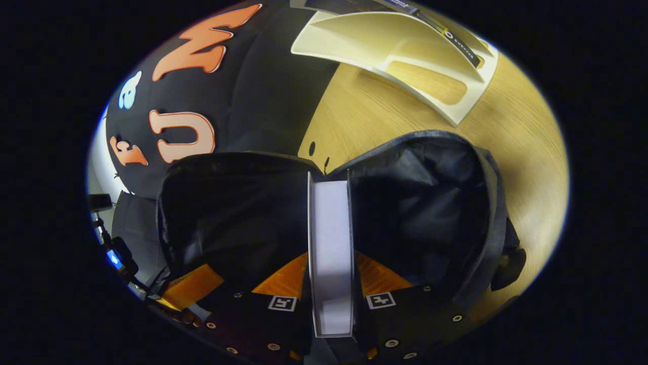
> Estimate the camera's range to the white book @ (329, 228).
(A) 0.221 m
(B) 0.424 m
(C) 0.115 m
C
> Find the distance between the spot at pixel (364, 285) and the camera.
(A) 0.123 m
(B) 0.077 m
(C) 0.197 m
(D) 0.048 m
B
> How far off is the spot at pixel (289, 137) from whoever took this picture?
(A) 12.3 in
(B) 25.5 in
B
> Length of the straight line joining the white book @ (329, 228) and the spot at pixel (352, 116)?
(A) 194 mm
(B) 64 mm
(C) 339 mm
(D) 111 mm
C
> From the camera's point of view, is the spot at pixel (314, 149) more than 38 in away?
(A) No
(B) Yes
A
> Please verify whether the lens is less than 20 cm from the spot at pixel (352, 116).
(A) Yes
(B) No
B
